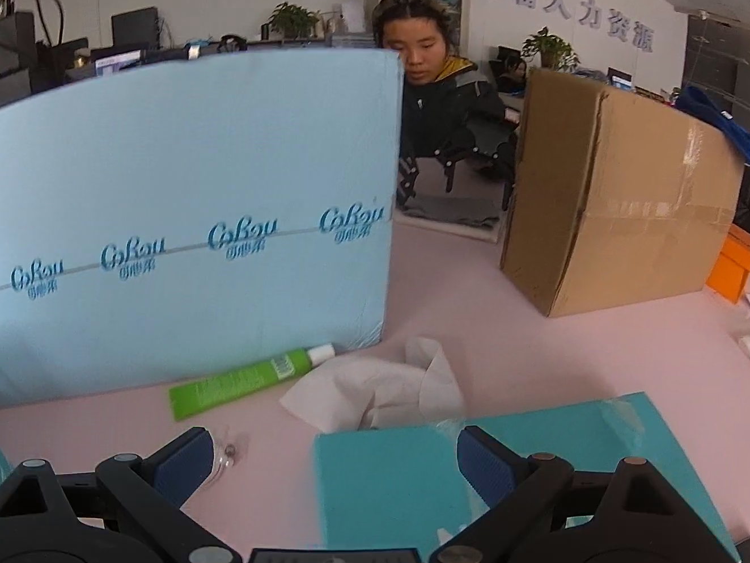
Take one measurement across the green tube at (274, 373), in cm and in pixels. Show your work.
Physical span ≈ 15.4 cm
Endpoints: (171, 405), (334, 355)
Span in the image = √((334 - 171)² + (405 - 355)²) = 170 px
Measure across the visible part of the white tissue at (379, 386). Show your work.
Physical span ≈ 15.0 cm
Endpoints: (280, 401), (454, 375)
Span in the image = √((454 - 280)² + (401 - 375)²) = 176 px
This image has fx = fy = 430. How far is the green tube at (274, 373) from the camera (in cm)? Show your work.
Distance from the camera = focal length · physical span / span in the image = 430 · 15.4 / 170 = 39.0 cm
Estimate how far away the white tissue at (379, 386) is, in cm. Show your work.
Distance from the camera = focal length · physical span / span in the image = 430 · 15.0 / 176 = 36.6 cm
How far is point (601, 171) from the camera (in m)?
0.338
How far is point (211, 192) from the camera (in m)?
0.281
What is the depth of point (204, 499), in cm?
28.7
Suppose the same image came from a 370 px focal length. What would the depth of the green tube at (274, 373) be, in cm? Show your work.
Distance from the camera = focal length · physical span / span in the image = 370 · 15.4 / 170 = 33.5 cm
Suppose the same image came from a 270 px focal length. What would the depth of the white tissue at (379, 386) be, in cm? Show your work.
Distance from the camera = focal length · physical span / span in the image = 270 · 15.0 / 176 = 23.0 cm
